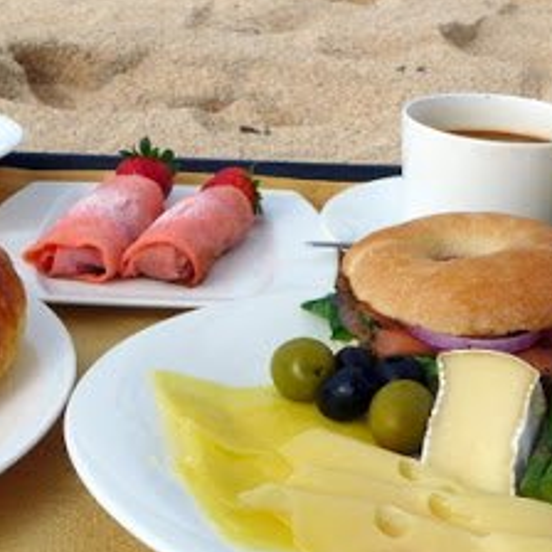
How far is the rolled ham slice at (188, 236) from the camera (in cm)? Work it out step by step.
Edges: (149, 280), (241, 190)
Real size ≈ 5.7 cm
Size in pixels = √((241 − 149)² + (280 − 190)²) = 129 px
Focal length ≈ 1280 px
Depth = focal length × real size / size in pixels = 1280 × 5.7 / 129 = 56.6 cm
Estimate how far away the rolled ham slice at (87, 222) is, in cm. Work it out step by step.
Edges: (49, 278), (148, 179)
Real size ≈ 6.2 cm
Size in pixels = √((148 − 49)² + (278 − 179)²) = 140 px
Depth = focal length × real size / size in pixels = 1280 × 6.2 / 140 = 56.7 cm
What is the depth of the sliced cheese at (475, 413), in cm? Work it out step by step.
Edges: (499, 351), (476, 489)
Real size ≈ 4.4 cm
Size in pixels = √((499 − 476)² + (489 − 351)²) = 140 px
Depth = focal length × real size / size in pixels = 1280 × 4.4 / 140 = 40.2 cm
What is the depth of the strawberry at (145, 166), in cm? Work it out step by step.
Edges: (121, 151), (175, 176)
Real size ≈ 3.2 cm
Size in pixels = √((175 − 121)² + (176 − 151)²) = 60 px
Depth = focal length × real size / size in pixels = 1280 × 3.2 / 60 = 68.3 cm
